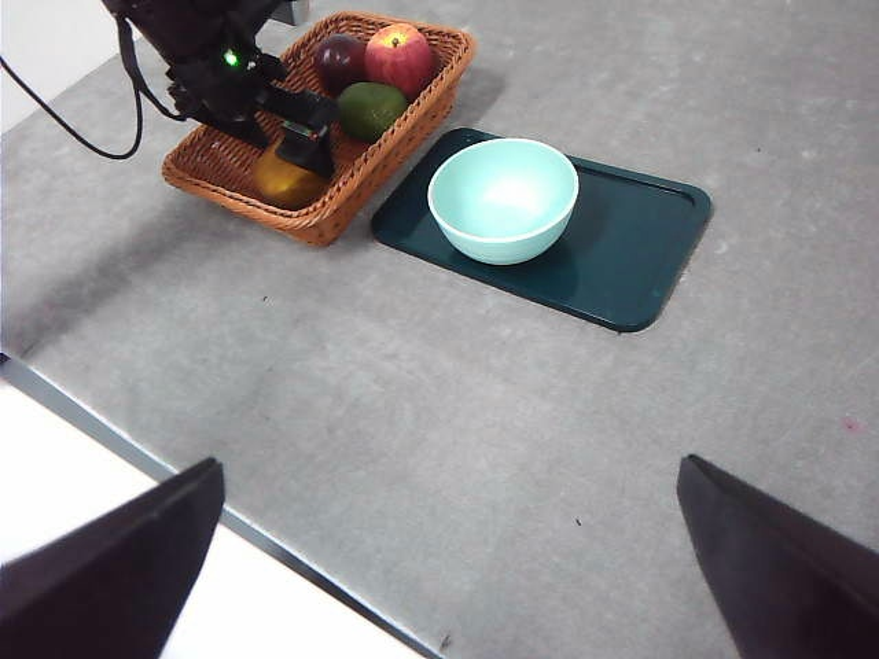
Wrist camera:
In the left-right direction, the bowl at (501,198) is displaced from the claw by 45 mm to the right.
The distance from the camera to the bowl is 547 mm.
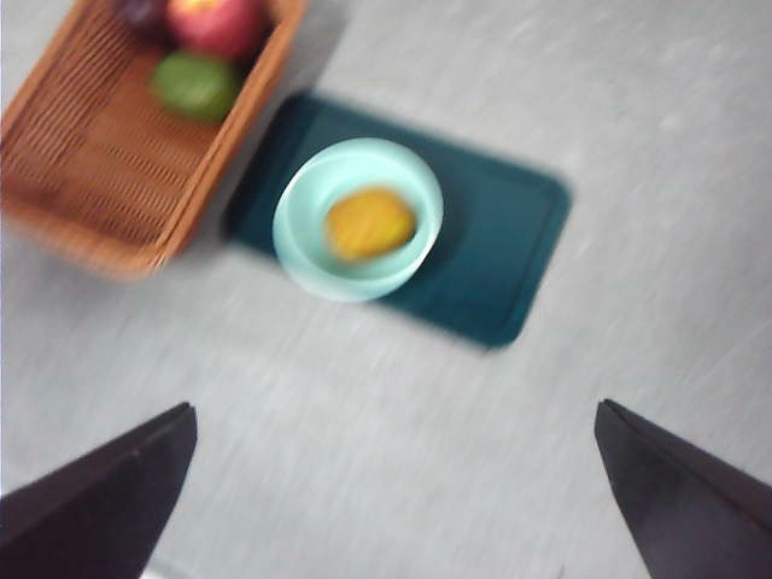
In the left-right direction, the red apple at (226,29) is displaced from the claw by 137 mm to the left.
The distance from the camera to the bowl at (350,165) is 430 mm.
